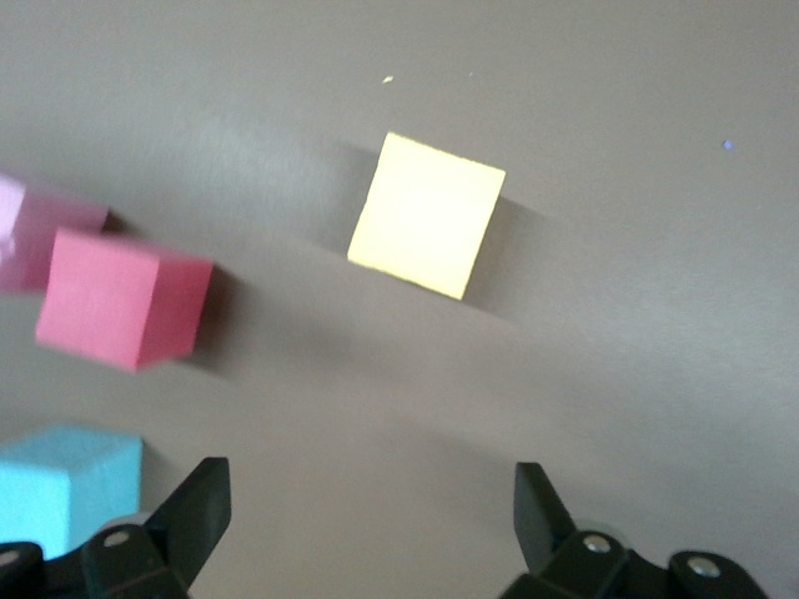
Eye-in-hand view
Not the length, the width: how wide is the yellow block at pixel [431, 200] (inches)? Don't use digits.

two inches

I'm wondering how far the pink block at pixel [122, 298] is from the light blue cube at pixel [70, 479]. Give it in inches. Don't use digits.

four inches

